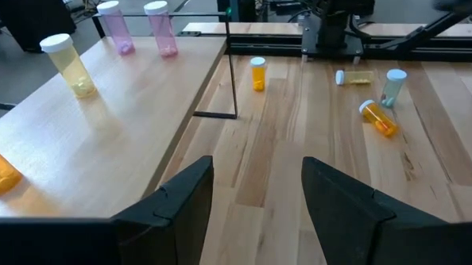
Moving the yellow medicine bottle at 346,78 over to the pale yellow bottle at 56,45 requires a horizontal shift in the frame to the left.
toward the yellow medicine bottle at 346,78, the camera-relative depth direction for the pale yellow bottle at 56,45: farther
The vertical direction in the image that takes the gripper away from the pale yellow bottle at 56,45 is down.
